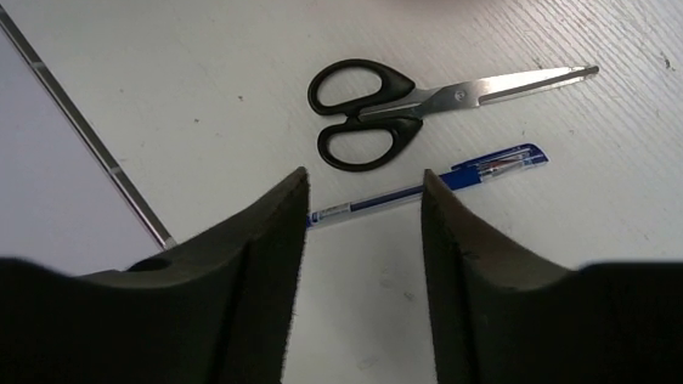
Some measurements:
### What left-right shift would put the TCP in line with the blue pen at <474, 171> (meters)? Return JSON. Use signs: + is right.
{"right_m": 0.055}

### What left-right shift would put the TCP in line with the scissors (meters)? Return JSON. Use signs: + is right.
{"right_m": 0.013}

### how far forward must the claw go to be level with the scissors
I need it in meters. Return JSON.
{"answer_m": 0.095}

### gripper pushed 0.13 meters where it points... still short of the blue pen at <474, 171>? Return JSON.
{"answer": false}

